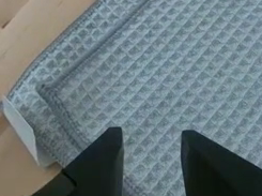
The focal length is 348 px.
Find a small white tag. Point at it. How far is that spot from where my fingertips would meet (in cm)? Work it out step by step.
Where the fingertips would meet: at (152, 143), depth ~ 11.0 cm
Small white tag: at (20, 124), depth ~ 19.4 cm
Ahead = object depth - fingertip depth = 19.4 - 11.0 = 8.4 cm
Right of the fingertips ~ -6.6 cm
Down from the fingertips ~ 0.5 cm
Total distance = sqrt(ahead**2 + right**2 + down**2) = sqrt(8.4**2 + (-6.6)**2 + 0.5**2) = 10.7 cm
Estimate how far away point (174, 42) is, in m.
0.21
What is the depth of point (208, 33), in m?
0.21
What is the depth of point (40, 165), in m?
0.19
